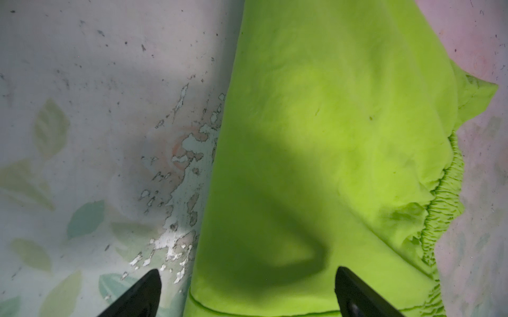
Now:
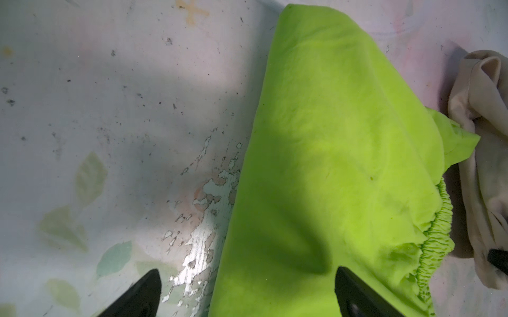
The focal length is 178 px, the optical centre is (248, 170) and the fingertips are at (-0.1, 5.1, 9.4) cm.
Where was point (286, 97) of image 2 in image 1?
[266, 16]
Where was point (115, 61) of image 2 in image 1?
out of view
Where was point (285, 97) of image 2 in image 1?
[265, 16]
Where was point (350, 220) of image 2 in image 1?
[345, 170]
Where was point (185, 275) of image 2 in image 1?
[167, 238]
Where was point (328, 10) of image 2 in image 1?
out of view
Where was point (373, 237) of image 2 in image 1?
[372, 193]
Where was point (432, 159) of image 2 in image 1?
[443, 105]
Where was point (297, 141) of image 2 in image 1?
[279, 68]
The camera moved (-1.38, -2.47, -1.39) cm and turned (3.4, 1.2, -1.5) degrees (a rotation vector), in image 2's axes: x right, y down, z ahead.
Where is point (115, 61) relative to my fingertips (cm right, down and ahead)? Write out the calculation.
Match in image 1: out of view, so can't triangulate
Estimated depth ≈ 11.8 cm
Right of the camera ≈ -8.8 cm
Down from the camera ≈ -6.8 cm
Offset = (right, down, depth) - fingertips = (-8.8, -6.8, 11.8) - (-0.1, 5.1, 9.4) = (-8.7, -11.9, 2.4) cm
Is that point where the fingertips would close? no
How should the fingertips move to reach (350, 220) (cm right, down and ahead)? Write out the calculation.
Match in image 1: (345, 170)
Lens distortion: small, but non-square pixels can throw off triangulation
Estimated depth ≈ 12.0 cm
Right of the camera ≈ 6.9 cm
Down from the camera ≈ 3.1 cm
Offset = (right, down, depth) - fingertips = (6.9, 3.1, 12.0) - (-0.1, 5.1, 9.4) = (7.0, -2.0, 2.6) cm
Is that point where the fingertips would close? no
